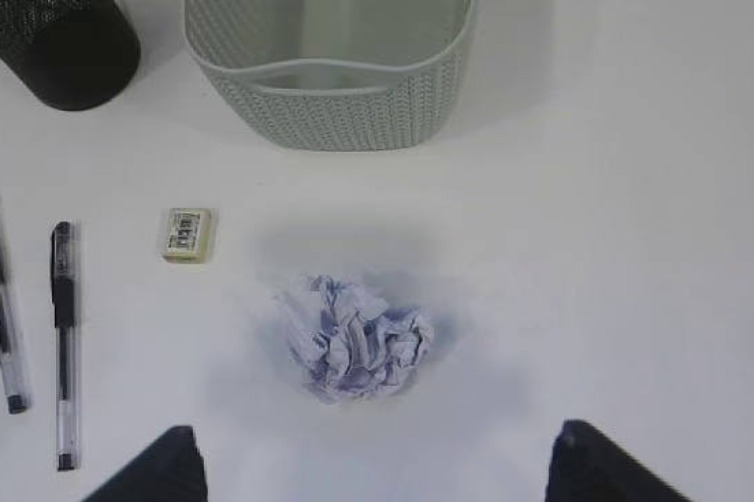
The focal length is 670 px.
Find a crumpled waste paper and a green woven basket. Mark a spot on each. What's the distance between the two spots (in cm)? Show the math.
Crumpled waste paper: pixel (351, 338), depth ≈ 32.6 cm
Green woven basket: pixel (327, 82), depth ≈ 33.2 cm
Difference in the image plane ≈ 12.6 cm
Depth difference = 33.2 − 32.6 = 0.6 cm
Straight-line distance = √(difference in the image plane² + depth difference²) = √(12.6² + 0.6²) = 12.6 cm
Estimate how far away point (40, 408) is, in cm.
38.3
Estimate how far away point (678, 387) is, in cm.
34.4
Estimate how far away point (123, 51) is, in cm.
43.8
